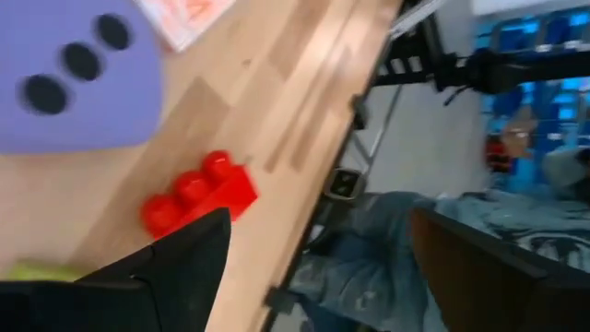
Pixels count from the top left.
Q: Is distance camera to point (x=502, y=296) smaller than 0.38 ft? (Y/N)
A: Y.
Q: Estimate the distance between the camera and point (x=235, y=65). Tell me briefly.
A: It's 1.0 ft away.
Q: Farther one, point (x=72, y=65) or point (x=528, y=124)? Tell me briefly.
A: Probably point (x=528, y=124).
Q: Distance of point (x=444, y=156) relative to point (x=507, y=49)? Tell me briefly.
A: About 5.6 ft apart.
Q: Compare the depth of point (x=529, y=150) and point (x=507, y=49); which is closer to the camera? Tell me briefly.
A: The closer one is point (x=507, y=49).
Q: Compute the depth of point (x=444, y=156) in camera coordinates. Tell me briefly.
A: Roughly 12.1 ft from the viewpoint.
